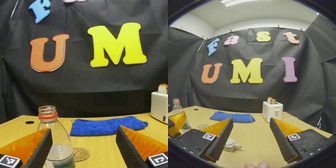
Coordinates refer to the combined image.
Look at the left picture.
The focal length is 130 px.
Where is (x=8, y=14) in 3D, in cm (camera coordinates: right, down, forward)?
(-69.3, -70.5, 83.7)

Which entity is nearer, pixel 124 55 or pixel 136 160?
pixel 136 160

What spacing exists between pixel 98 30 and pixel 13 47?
2.105 feet

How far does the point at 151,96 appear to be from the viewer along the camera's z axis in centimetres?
65.2

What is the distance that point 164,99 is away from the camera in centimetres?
46.7

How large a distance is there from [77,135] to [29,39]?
0.80 metres

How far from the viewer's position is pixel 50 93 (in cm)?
74.7

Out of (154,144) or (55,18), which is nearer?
(154,144)

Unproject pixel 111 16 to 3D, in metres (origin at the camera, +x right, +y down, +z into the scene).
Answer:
(0.175, -0.485, 0.695)

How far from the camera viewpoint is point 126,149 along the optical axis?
4.10 inches

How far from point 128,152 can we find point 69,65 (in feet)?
2.25

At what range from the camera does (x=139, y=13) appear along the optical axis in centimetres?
65.2

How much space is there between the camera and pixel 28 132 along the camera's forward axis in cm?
48.8

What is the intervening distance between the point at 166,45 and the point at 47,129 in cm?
78.3

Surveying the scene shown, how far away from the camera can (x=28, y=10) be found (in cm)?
85.3

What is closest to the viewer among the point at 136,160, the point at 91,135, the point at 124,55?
the point at 136,160

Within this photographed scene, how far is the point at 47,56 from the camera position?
2.545 ft

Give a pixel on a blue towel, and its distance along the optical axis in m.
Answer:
[107, 125], 0.514 m
